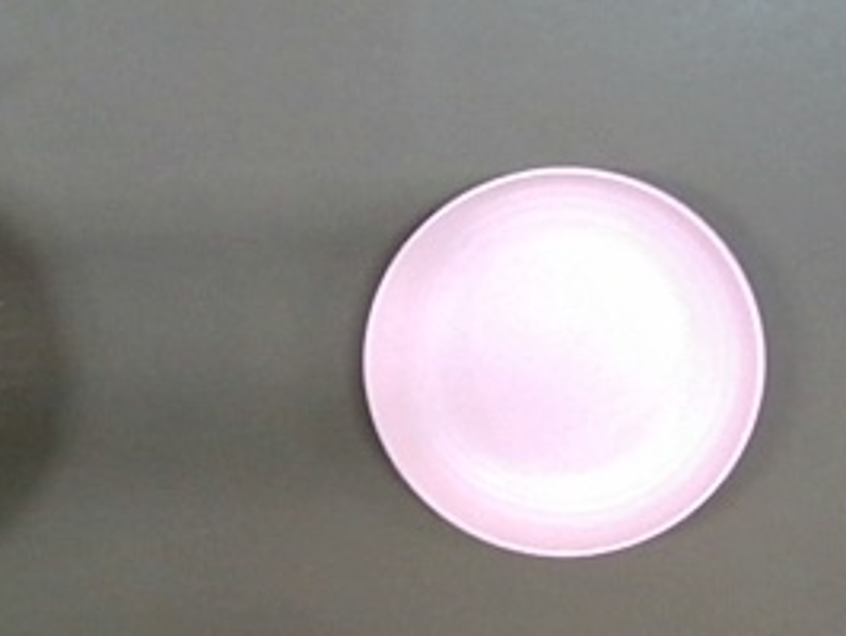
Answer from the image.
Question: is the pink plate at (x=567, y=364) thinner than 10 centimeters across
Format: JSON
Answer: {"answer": false}

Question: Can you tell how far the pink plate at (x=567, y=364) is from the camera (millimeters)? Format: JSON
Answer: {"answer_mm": 614}

